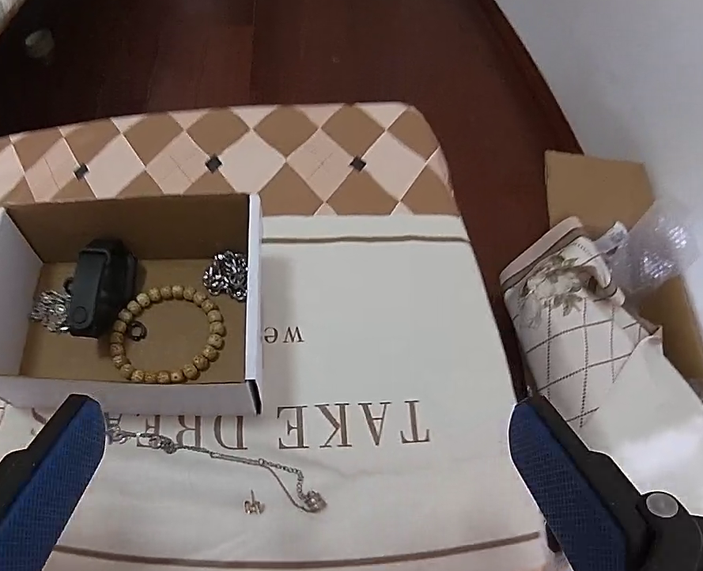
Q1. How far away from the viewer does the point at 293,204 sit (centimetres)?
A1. 37.7 cm or so.

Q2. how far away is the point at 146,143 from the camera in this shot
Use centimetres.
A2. 39.3 cm or so.

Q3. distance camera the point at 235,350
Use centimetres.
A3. Close to 31.5 cm.

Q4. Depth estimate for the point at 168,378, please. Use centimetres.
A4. It's 29.3 cm away.

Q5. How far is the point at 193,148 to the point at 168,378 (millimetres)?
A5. Best guess: 207 mm.

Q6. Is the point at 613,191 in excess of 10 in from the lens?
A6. Yes.

